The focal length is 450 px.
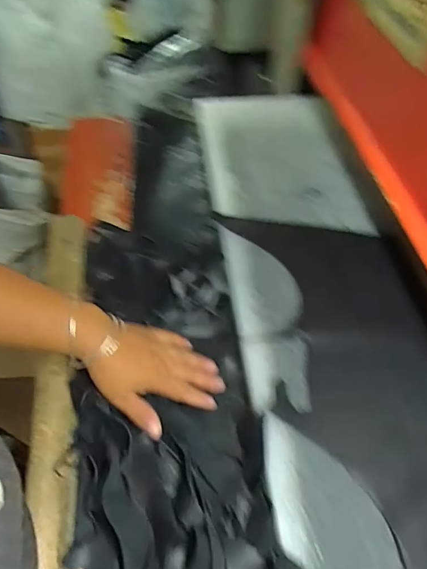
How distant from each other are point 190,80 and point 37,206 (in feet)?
2.45

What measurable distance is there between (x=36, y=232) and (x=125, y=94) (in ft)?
1.71

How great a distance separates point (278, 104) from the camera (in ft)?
2.73

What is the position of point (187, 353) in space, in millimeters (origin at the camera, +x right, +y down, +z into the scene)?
(-31, 84, 546)

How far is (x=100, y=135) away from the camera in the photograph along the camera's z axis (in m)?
1.32

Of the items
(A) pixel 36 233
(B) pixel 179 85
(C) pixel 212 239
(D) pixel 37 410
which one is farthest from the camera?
(A) pixel 36 233

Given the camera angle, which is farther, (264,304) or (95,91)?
(95,91)

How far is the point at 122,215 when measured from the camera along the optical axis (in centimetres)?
68.8

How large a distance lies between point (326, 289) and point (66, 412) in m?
0.35

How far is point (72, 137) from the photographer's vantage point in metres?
1.37

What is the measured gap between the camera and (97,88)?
1.25 metres

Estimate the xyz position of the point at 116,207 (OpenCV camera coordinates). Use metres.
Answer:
(-0.150, -0.119, 0.691)

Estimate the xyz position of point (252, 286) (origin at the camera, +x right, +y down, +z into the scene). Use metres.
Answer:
(0.052, 0.003, 0.588)

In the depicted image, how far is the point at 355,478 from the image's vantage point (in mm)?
461

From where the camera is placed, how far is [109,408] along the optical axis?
1.545 feet

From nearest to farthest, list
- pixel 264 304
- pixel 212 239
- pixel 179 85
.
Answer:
pixel 264 304, pixel 212 239, pixel 179 85

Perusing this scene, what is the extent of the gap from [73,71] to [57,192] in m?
0.45

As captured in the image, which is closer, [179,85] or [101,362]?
[101,362]

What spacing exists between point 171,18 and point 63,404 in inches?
48.86

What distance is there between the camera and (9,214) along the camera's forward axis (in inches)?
55.04

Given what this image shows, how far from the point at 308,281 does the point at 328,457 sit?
0.23m

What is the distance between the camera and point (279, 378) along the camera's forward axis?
52.1 centimetres

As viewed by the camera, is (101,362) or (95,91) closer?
(101,362)
